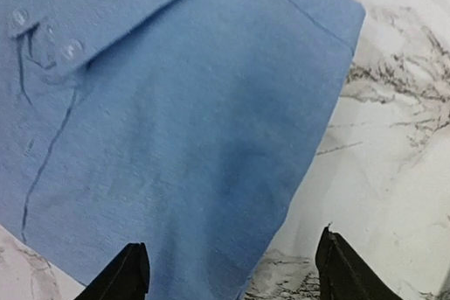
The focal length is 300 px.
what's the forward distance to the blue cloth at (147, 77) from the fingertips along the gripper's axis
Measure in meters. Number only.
0.064
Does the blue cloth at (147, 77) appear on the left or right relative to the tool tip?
left
